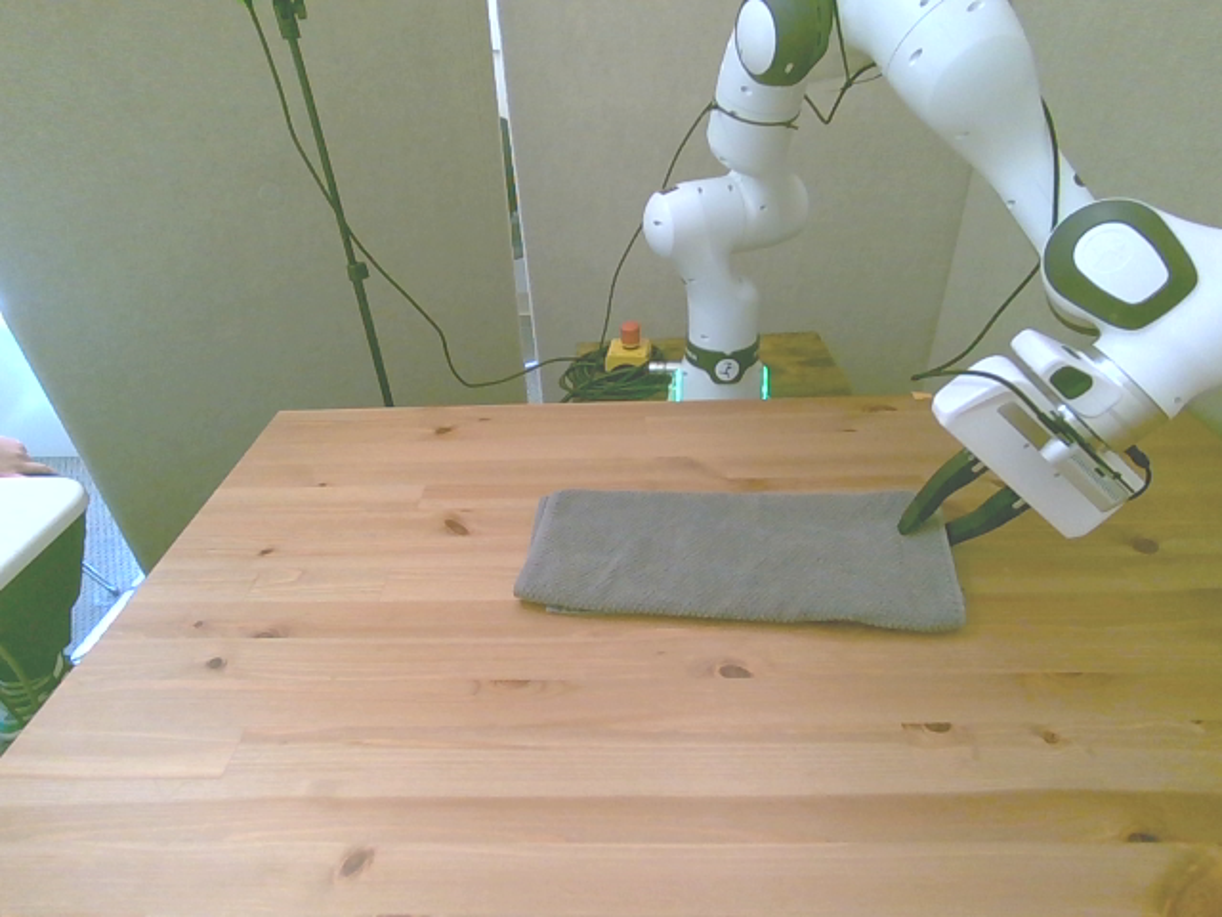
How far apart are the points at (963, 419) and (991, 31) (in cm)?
32.9
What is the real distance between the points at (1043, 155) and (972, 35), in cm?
14.4
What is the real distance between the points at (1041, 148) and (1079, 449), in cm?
29.2
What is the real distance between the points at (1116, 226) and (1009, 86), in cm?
16.8
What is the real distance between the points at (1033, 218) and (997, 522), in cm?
29.6
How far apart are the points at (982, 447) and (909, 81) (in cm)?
33.9
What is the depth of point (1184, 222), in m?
0.579
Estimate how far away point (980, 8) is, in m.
0.632
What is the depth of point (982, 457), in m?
0.657
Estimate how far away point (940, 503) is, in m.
0.684
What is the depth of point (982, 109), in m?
0.667
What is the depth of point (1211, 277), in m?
0.560
